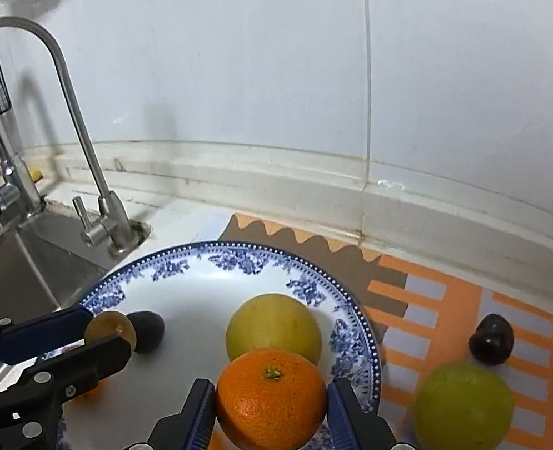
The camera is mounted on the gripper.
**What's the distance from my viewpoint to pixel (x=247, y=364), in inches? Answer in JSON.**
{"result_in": 4.1}

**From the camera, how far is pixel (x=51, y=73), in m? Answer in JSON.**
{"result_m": 0.387}

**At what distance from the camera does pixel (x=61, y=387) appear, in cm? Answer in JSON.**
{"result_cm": 10.0}

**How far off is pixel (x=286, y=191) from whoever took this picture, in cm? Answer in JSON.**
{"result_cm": 29.4}

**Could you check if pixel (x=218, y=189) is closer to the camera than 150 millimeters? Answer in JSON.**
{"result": false}

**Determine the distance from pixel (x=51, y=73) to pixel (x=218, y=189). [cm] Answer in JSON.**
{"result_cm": 33.5}

